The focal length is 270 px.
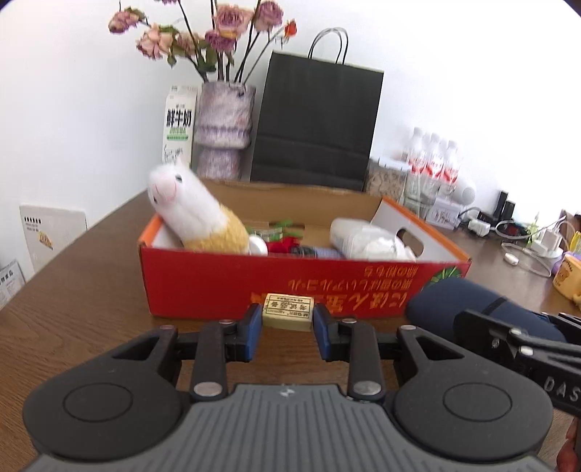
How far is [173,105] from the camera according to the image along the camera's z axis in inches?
20.62

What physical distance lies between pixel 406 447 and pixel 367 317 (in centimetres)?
22.7

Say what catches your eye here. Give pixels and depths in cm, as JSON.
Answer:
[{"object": "small cream block", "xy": [287, 316], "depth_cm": 13.6}, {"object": "red cardboard box", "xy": [224, 283], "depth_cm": 20.5}, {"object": "tabletop", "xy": [84, 301], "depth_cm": 20.6}]

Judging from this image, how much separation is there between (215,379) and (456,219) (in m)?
0.713

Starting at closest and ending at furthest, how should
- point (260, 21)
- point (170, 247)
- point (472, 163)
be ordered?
point (170, 247)
point (260, 21)
point (472, 163)

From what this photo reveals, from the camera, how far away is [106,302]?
8.41 inches

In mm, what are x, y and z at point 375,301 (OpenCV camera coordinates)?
(83, 56, 246)

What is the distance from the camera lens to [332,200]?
1.418 feet

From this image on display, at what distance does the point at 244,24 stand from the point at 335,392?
0.562 metres

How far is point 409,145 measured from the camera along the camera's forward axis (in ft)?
2.093

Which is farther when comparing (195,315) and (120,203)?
(120,203)

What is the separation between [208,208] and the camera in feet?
0.763

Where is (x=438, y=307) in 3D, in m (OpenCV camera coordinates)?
(0.122, 0.053, 0.192)

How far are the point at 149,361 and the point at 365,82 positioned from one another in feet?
2.019

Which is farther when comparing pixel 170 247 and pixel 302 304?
pixel 170 247

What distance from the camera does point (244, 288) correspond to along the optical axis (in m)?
0.210

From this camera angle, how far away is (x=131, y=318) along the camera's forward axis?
0.676 ft

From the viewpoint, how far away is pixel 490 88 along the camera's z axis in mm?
572
